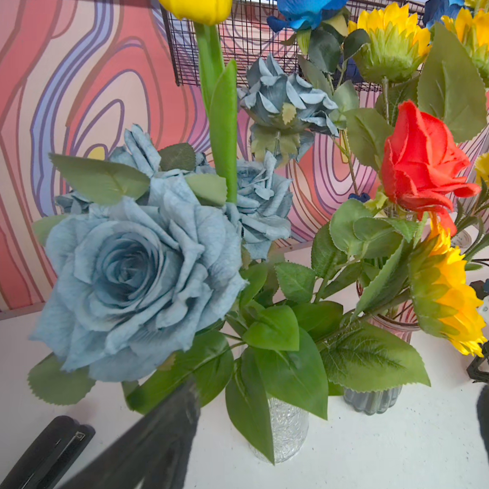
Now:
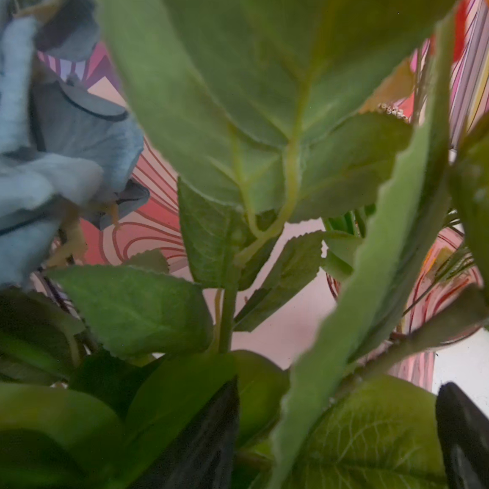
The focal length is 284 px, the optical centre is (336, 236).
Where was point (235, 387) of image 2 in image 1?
[323, 312]
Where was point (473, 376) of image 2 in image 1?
[436, 383]
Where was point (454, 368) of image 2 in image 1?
hidden
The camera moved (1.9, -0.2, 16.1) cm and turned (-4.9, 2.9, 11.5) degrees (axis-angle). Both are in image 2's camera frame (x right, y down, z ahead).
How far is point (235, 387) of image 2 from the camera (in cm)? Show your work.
Match in image 1: (323, 312)
Lens distortion: small, but non-square pixels can throw off triangulation
Depth by eye ≈ 9.1 cm
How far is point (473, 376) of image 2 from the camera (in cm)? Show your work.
Match in image 1: (436, 383)
Lens distortion: small, but non-square pixels can throw off triangulation
Depth by eye ≈ 33.5 cm
